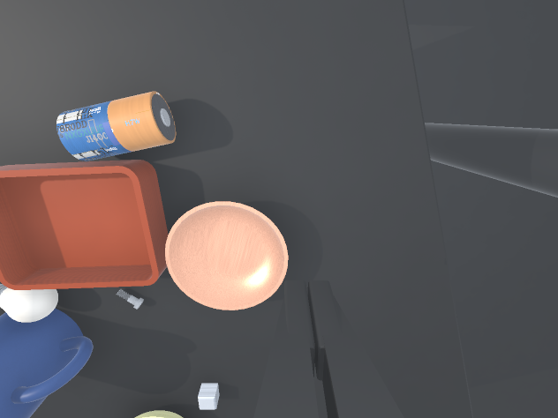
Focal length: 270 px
Guess how far the bulb at pixel (26, 302) is from the lens. It's roughly 21 centimeters from the lens.
farther from camera: the battery at pixel (116, 127) than the bolt at pixel (131, 298)? Return a boolean. false
i need the depth for the bowl at pixel (226, 256) 23 centimeters.
Could you check which is nearer to the camera, the spot at pixel (478, 277) or the mug at pixel (35, 362)? The mug at pixel (35, 362) is the nearer one.
Camera distance of the tray at pixel (79, 225)? The camera is 22 centimeters from the tray at pixel (79, 225).
Length of the straight line joining the cube at pixel (208, 396) and the bowl at pixel (226, 256)? Looks like 15 centimeters.
Estimate the depth separation of the cube at pixel (208, 396) relative to the spot at pixel (28, 130). 7 centimeters farther.
Range to the spot at pixel (118, 264)? It's roughly 23 centimeters from the lens.
